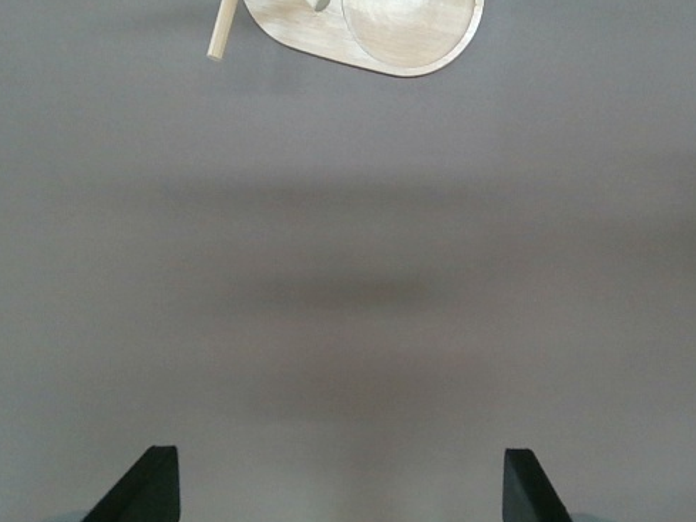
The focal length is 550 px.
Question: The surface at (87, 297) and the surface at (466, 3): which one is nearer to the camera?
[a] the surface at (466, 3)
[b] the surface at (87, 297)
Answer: a

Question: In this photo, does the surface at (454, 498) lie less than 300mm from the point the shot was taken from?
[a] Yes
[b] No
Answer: b

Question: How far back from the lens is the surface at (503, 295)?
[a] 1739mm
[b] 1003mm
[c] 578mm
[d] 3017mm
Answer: c

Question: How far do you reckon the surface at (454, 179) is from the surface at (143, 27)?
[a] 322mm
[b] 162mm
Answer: a

